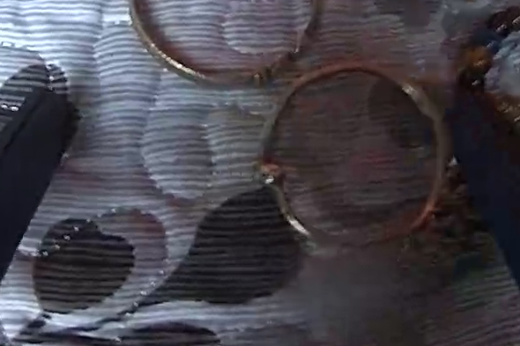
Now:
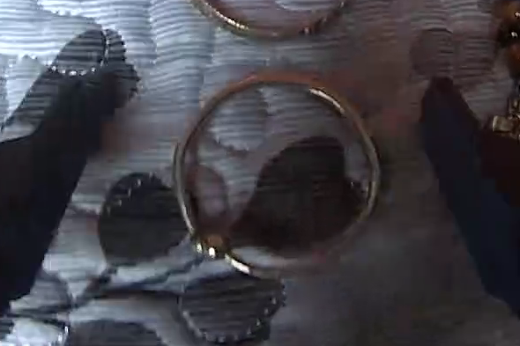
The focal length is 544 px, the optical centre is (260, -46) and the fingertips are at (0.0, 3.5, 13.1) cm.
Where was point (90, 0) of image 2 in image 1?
[35, 32]
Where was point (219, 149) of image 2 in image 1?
[160, 197]
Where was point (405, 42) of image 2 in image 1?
[361, 91]
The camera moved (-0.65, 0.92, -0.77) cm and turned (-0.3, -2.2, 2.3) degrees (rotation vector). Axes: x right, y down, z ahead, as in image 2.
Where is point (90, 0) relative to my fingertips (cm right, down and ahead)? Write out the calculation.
In image 1: (35, 32)
Lens distortion: too large to triangulate
Estimated depth ≈ 13.9 cm
Right of the camera ≈ -4.5 cm
Down from the camera ≈ 1.2 cm
From the fingertips = (right, down, depth) − fingertips = (-4.5, 1.2, 13.9) − (0.0, 3.5, 13.1) = (-4.5, -2.3, 0.8) cm
Would closing now pinch that exact spot? no
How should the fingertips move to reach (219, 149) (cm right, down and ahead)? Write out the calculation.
In image 1: (160, 197)
Lens distortion: too large to triangulate
Estimated depth ≈ 11.7 cm
Right of the camera ≈ -0.9 cm
Down from the camera ≈ 4.4 cm
From the fingertips = (right, down, depth) − fingertips = (-0.9, 4.4, 11.7) − (0.0, 3.5, 13.1) = (-0.9, 0.9, -1.4) cm
Would closing now pinch that exact spot? yes
